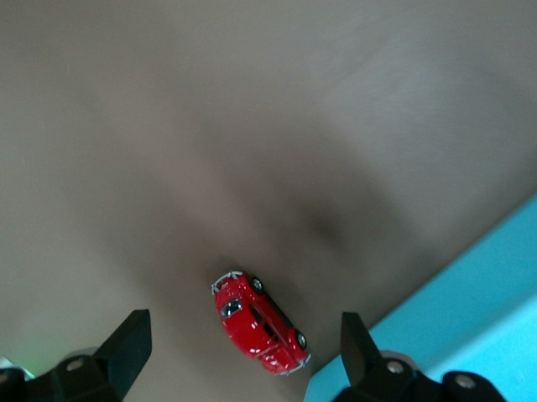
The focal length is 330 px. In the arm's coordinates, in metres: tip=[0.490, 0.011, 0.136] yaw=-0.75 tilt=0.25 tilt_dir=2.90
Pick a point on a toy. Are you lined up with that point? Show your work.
Toy: pixel (258, 323)
Spot straight below the gripper: (291, 231)
Error right in the picture ≈ -0.023 m
Error up in the picture ≈ -0.076 m
Picture right, in the arm's axes = (cos(yaw), sin(yaw)) = (cos(-0.75), sin(-0.75)) = (0.732, -0.682)
Picture up, in the arm's axes = (-sin(yaw), cos(yaw)) = (0.682, 0.732)
Move = error right · picture right + error up · picture up = -0.023 · (0.732, -0.682) + (-0.076) · (0.682, 0.732) = (-0.069, -0.040) m
Target = tip + move = (0.490, 0.011) + (-0.069, -0.040) = (0.421, -0.029) m
Distance to move = √((-0.069)² + (-0.040)²) = 0.080 m
Lined up (within 0.02 m)? 0.080 ≥ 0.02, so no
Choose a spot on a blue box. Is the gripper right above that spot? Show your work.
Blue box: pixel (487, 284)
Spot straight below the gripper: (291, 231)
Error right in the picture ≈ 0.140 m
Error up in the picture ≈ -0.006 m
Picture right, in the arm's axes = (cos(yaw), sin(yaw)) = (cos(-0.75), sin(-0.75)) = (0.732, -0.682)
Picture up, in the arm's axes = (-sin(yaw), cos(yaw)) = (0.682, 0.732)
Move = error right · picture right + error up · picture up = 0.140 · (0.732, -0.682) + (-0.006) · (0.682, 0.732) = (0.098, -0.100) m
Target = tip + move = (0.490, 0.011) + (0.098, -0.100) = (0.588, -0.089) m
Distance to move = √(0.098² + (-0.100)²) = 0.140 m
Lined up (within 0.02 m)? 0.140 ≥ 0.02, so no
